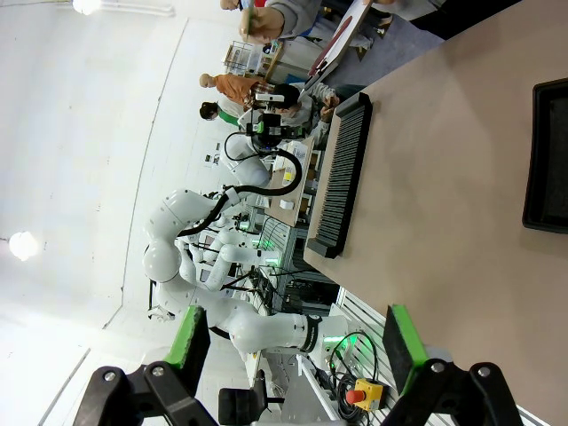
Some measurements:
Estimate the camera's range to the surface at (213,134).

about 16 feet

What's the distance between the surface at (36,137) and the surface at (167,122)?

about 8 feet

Which of these is closer to the viewer: the surface at (382,251) or the surface at (82,43)?

the surface at (382,251)

